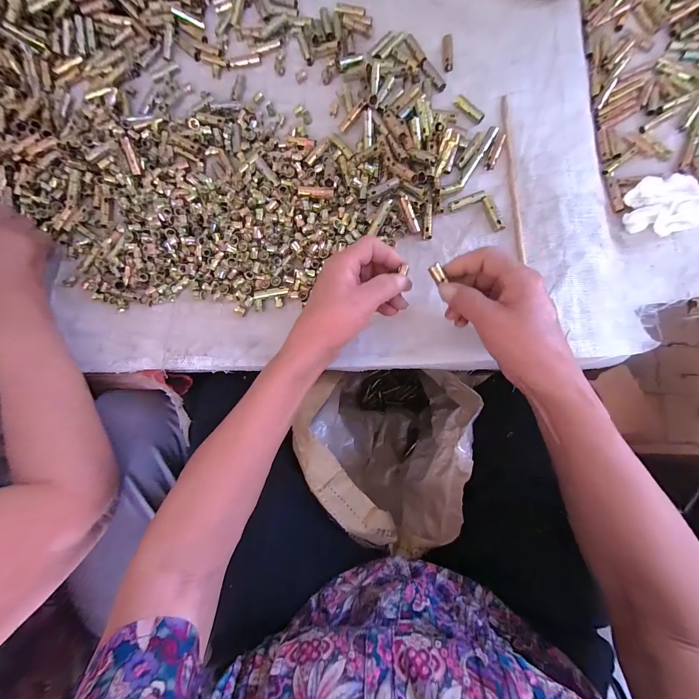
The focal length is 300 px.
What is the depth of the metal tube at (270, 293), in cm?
34.9
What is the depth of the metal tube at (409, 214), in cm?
33.8
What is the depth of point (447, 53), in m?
0.36
